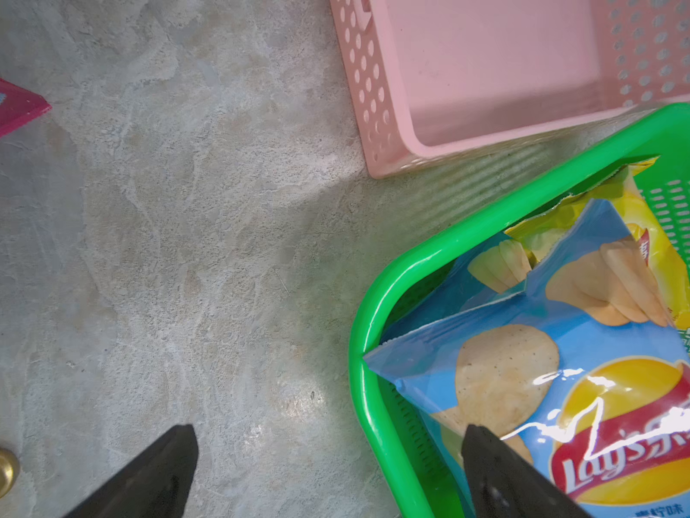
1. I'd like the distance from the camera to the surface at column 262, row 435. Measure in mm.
226 mm
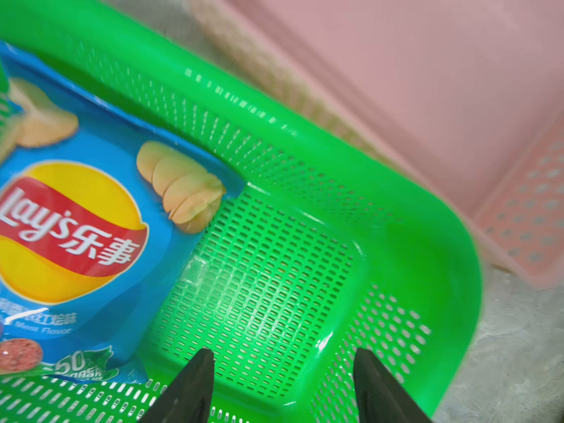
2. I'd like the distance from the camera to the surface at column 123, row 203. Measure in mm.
149 mm
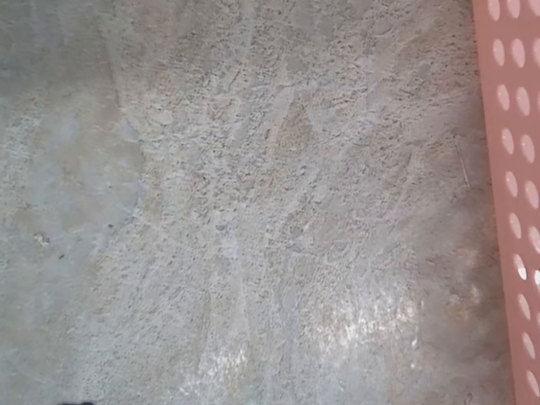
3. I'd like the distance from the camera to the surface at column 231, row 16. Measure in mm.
192 mm
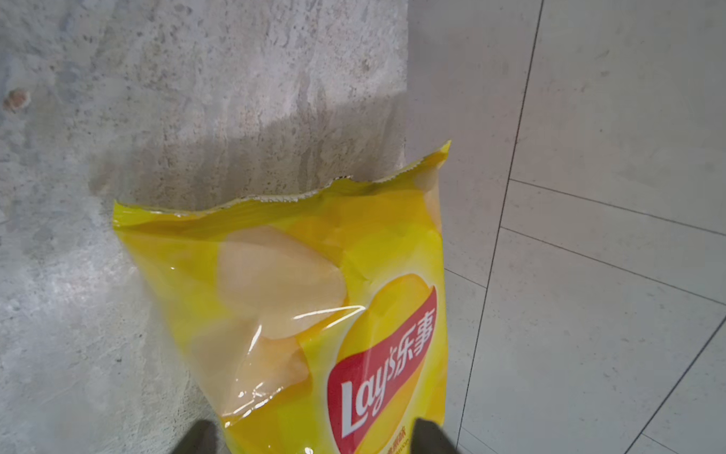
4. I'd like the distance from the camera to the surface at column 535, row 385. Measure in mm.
323 mm
